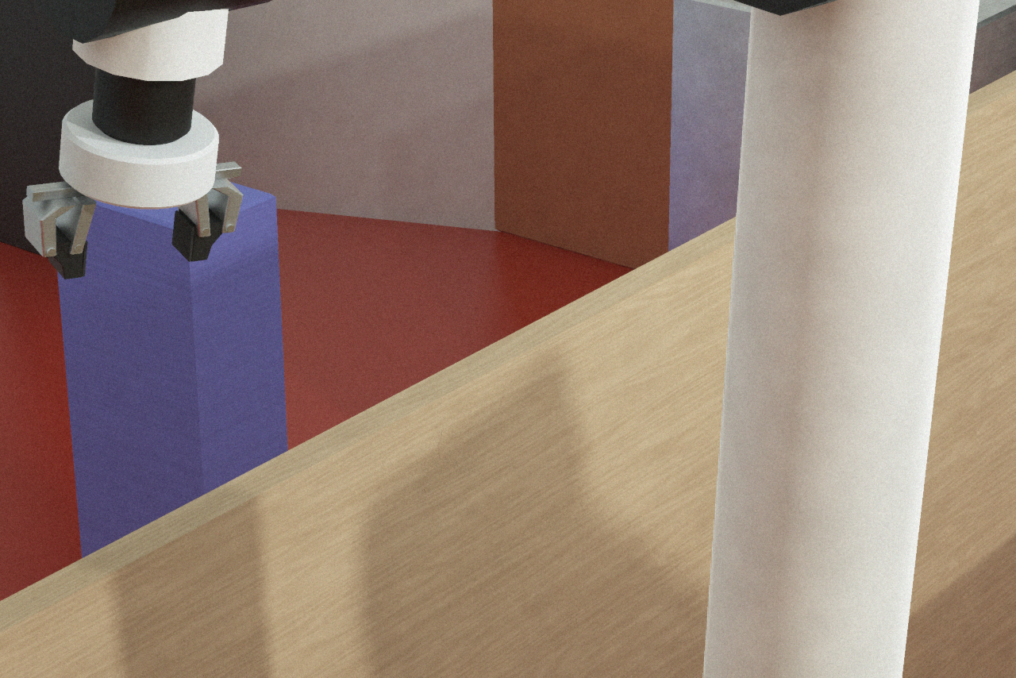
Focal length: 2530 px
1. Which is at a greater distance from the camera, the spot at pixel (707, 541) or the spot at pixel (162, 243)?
The spot at pixel (162, 243).
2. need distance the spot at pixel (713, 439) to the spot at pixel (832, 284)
Roughly 0.60 m.
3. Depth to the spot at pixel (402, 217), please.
Roughly 4.17 m.
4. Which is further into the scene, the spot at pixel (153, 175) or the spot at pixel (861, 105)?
The spot at pixel (153, 175).
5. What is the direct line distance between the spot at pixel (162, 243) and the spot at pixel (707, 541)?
Roughly 1.16 m.
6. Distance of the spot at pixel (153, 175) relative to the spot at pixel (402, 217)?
Roughly 2.87 m.
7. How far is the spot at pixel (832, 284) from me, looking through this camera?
Roughly 0.89 m.
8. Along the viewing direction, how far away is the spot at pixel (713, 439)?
Roughly 1.49 m.
